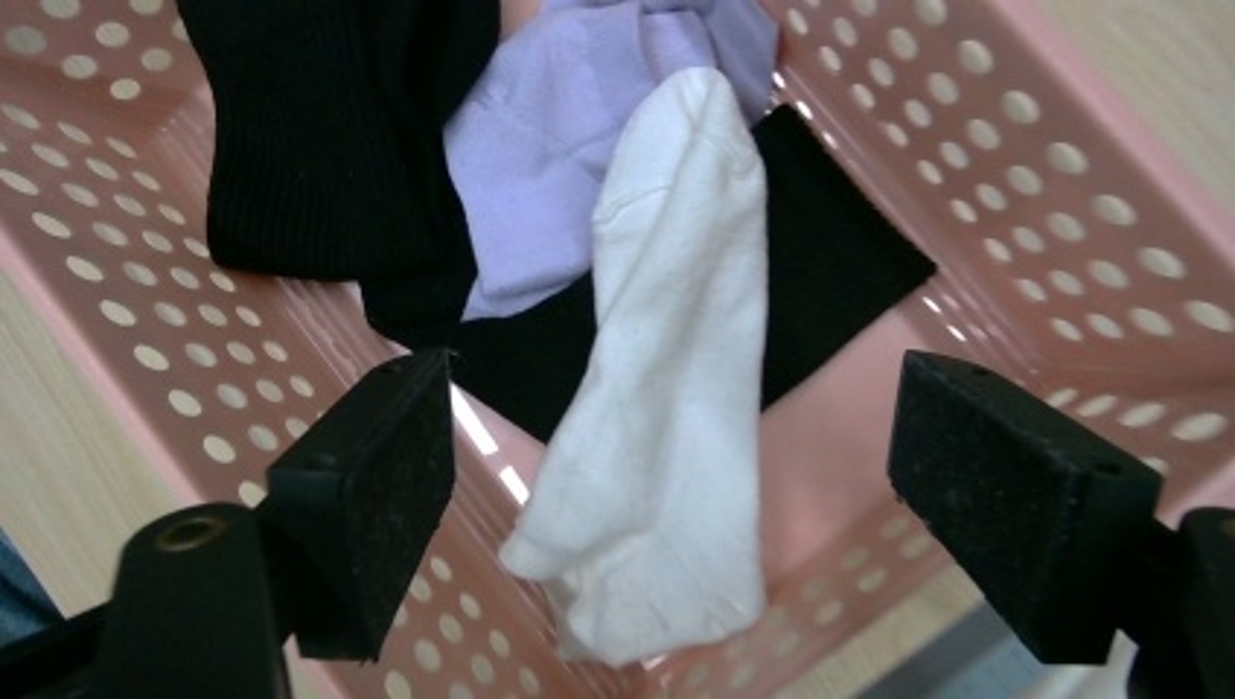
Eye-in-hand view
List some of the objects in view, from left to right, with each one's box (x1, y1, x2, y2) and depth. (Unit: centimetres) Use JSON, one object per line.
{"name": "pink plastic basket", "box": [0, 0, 1235, 699], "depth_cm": 15.4}
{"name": "black sock", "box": [178, 0, 501, 280], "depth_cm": 20.1}
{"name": "black sock", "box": [361, 0, 501, 335], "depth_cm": 21.5}
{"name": "black sock", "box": [379, 108, 935, 440], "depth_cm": 20.0}
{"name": "lavender sock", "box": [446, 0, 778, 320], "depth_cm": 20.3}
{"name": "white sock", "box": [501, 67, 766, 664], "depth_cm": 19.1}

